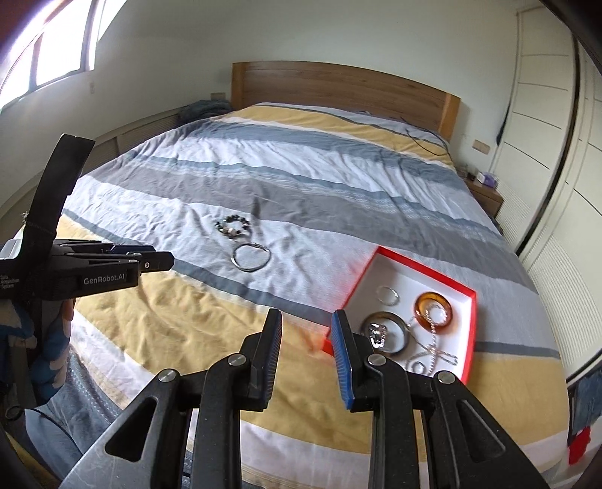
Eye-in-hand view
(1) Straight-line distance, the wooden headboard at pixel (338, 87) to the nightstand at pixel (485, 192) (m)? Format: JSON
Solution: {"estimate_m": 1.332}
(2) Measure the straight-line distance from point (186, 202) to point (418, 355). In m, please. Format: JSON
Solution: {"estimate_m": 0.576}
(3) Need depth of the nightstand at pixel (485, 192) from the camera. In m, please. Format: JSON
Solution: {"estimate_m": 1.271}
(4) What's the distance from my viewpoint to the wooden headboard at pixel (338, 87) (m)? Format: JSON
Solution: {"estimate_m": 1.390}
